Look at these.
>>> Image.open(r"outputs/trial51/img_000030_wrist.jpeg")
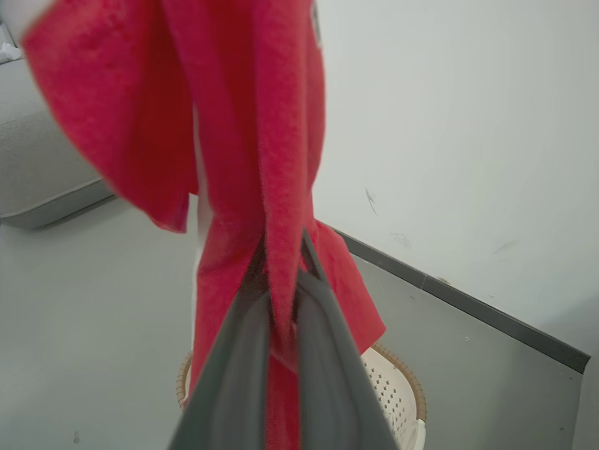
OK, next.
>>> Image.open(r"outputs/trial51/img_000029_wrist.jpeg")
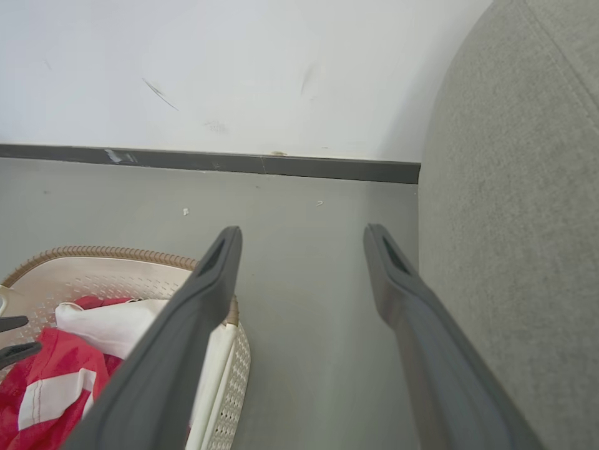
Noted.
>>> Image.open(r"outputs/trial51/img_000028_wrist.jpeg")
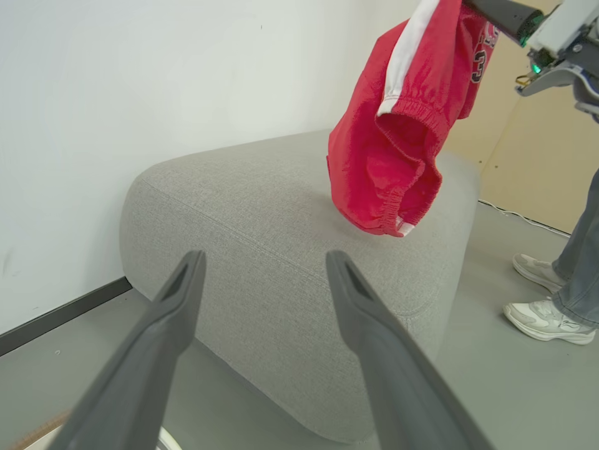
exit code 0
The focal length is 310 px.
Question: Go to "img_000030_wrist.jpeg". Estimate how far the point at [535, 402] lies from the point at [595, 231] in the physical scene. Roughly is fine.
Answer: 12 inches

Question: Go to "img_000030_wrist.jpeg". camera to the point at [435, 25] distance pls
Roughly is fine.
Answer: 18 inches

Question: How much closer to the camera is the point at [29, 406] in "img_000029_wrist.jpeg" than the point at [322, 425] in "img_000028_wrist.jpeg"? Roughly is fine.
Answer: 5 inches

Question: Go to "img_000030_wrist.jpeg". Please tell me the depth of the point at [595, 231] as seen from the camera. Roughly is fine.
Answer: 17 inches

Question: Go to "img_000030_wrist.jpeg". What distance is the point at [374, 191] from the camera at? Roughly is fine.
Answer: 25 inches

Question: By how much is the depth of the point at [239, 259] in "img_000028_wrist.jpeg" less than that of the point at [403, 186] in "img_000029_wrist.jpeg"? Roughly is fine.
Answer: 5 inches

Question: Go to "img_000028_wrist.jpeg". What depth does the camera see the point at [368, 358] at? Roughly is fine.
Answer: 3 inches

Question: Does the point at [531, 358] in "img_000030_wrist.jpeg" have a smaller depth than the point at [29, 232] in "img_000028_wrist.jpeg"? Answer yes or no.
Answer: no

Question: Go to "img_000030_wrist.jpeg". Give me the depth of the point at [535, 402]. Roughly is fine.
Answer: 21 inches

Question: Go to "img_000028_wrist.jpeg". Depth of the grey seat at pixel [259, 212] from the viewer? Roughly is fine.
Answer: 17 inches

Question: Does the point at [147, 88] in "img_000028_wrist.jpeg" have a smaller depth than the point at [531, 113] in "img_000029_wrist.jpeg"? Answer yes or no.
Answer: no

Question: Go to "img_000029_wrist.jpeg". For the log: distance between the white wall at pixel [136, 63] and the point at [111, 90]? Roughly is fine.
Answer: 4 inches

